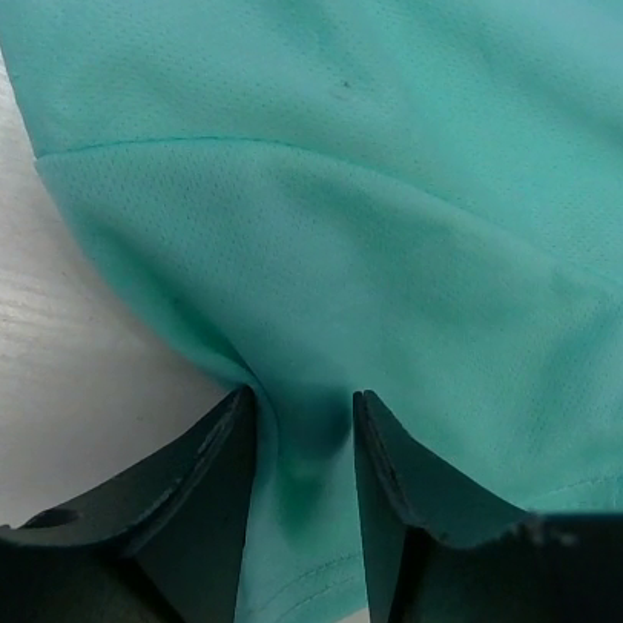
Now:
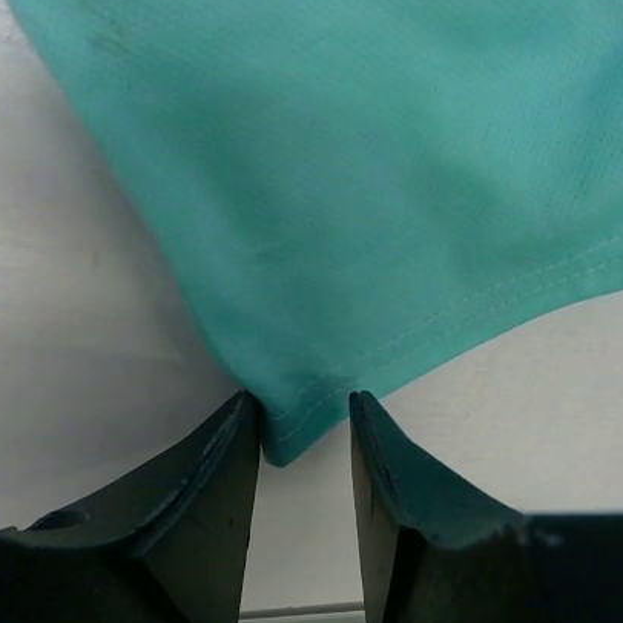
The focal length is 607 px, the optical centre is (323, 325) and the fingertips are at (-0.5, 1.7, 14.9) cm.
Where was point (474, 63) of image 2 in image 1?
[448, 334]
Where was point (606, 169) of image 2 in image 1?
[556, 431]
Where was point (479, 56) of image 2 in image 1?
[452, 329]
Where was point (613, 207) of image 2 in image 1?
[561, 463]
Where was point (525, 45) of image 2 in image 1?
[492, 324]
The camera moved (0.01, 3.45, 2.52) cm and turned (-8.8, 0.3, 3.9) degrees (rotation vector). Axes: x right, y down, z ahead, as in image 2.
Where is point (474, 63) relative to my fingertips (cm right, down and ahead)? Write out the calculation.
Same point in image 1: (448, 334)
Lens distortion: small
Corrected for the turn = (448, 334) rotated by (8.8, -0.3, -3.9) degrees = (443, 232)
Disparity in y = 232 - 63 = 169 px
Pixels from centre = 232 - 325 = -93 px
Depth = (focal length * move down - pixels from centre * move ahead) / disparity = (607 * 3.45 - (-93) * 2.52) / 169 = (2094.15 - (-234.36)) / 169 = 2328.51 / 169 = 13.8 cm
Right of the camera = (x - centre x) * depth / focal length = (474 - 323) * 13.8 / 607 = 3.4 cm
Down from the camera = (y - centre y) * depth / focal length = (63 - 325) * 13.8 / 607 = -6.0 cm
From the fingertips = (right, down, depth) - fingertips = (3.4, -6.0, 13.8) - (-0.5, 1.7, 14.9) = (3.9, -7.7, -1.1) cm
Between the fingers? no
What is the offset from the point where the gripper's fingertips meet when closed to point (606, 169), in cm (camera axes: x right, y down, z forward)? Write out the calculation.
Same point in image 1: (556, 431)
Lens distortion: small
Corrected for the turn = (556, 431) rotated by (8.8, -0.3, -3.9) degrees = (553, 321)
Disparity in y = 321 - 169 = 152 px
Pixels from centre = 321 - 325 = -4 px
Depth = (focal length * move down - pixels from centre * move ahead) / disparity = (607 * 3.45 - (-4) * 2.52) / 152 = (2094.15 - (-10.08)) / 152 = 2104.23 / 152 = 13.8 cm
Right of the camera = (x - centre x) * depth / focal length = (606 - 323) * 13.8 / 607 = 6.4 cm
Down from the camera = (y - centre y) * depth / focal length = (169 - 325) * 13.8 / 607 = -3.5 cm
From the fingertips = (right, down, depth) - fingertips = (6.4, -3.5, 13.8) - (-0.5, 1.7, 14.9) = (6.9, -5.2, -1.1) cm
Between the fingers? no
